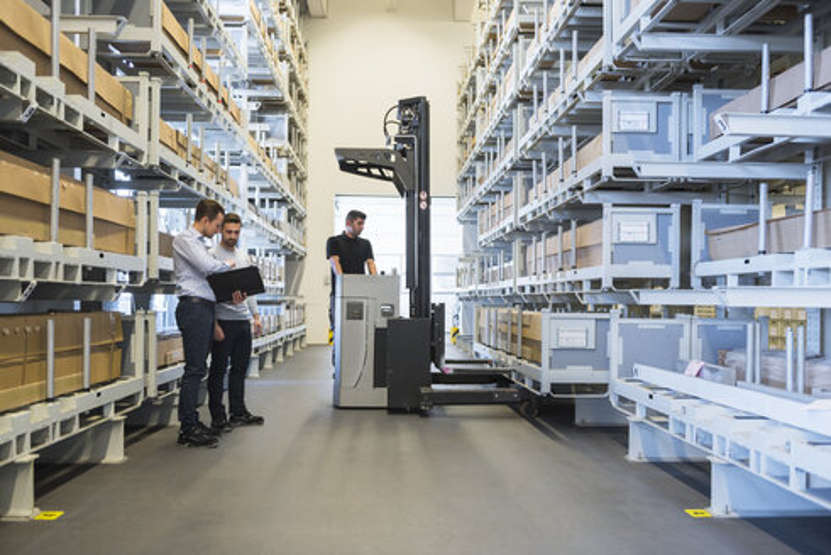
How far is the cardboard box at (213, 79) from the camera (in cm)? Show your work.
Edge pixels: (205, 65), (220, 96)
Physical size ~ 32.8 cm
Size in pixels = sqrt((220 - 205)**2 + (96 - 65)**2) = 34 px
Focal length ~ 700 px
Depth = focal length * physical size / size in pixels = 700 * 32.8 / 34 = 675.3 cm
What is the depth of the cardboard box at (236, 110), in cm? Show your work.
Edge pixels: (230, 100), (241, 121)
Physical size ~ 26.3 cm
Size in pixels = sqrt((241 - 230)**2 + (121 - 100)**2) = 24 px
Depth = focal length * physical size / size in pixels = 700 * 26.3 / 24 = 767.1 cm
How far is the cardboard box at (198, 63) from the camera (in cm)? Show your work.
Edge pixels: (197, 47), (199, 75)
Physical size ~ 24.5 cm
Size in pixels = sqrt((199 - 197)**2 + (75 - 47)**2) = 28 px
Depth = focal length * physical size / size in pixels = 700 * 24.5 / 28 = 612.5 cm
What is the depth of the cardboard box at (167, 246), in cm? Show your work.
Edge pixels: (166, 232), (164, 257)
Physical size ~ 19.4 cm
Size in pixels = sqrt((166 - 164)**2 + (257 - 232)**2) = 25 px
Depth = focal length * physical size / size in pixels = 700 * 19.4 / 25 = 543.2 cm
